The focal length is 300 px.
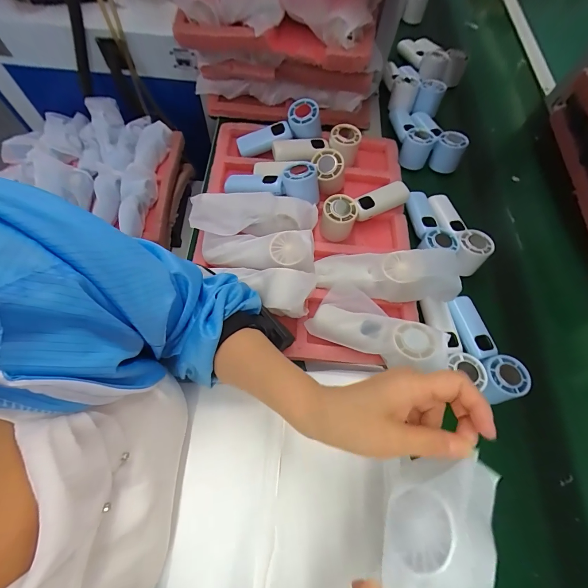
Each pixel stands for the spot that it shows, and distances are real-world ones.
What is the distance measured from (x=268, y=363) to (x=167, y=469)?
0.451 feet

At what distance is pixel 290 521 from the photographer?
1.012ft

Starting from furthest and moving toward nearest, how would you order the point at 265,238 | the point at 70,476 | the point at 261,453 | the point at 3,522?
the point at 265,238 → the point at 261,453 → the point at 70,476 → the point at 3,522

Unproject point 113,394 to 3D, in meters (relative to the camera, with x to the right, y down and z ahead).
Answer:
(-0.133, 0.075, 0.221)

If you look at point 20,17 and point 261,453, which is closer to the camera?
point 261,453

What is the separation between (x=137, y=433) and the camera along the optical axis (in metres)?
0.256

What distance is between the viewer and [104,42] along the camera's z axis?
0.644 metres

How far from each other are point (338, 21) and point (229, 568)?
2.481ft

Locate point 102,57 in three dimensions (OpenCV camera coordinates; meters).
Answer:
(-0.431, -0.532, 0.673)

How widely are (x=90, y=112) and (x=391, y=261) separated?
80.7 centimetres

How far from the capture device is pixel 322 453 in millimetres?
326

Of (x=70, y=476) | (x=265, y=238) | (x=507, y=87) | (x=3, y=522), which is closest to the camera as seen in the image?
(x=3, y=522)

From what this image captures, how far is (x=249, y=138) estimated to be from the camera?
54.2cm

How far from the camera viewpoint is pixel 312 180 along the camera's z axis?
471mm

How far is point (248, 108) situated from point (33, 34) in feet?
1.627

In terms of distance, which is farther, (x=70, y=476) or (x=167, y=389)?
(x=167, y=389)

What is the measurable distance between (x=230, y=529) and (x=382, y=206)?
47.9 cm

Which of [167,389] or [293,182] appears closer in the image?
[167,389]

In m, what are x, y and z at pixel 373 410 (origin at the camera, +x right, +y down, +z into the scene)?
(0.059, 0.086, 0.220)

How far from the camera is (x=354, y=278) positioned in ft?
1.415

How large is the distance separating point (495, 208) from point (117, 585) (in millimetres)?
893

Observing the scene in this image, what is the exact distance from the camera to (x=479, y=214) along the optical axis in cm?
71.7

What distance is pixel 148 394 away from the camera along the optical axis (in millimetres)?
272
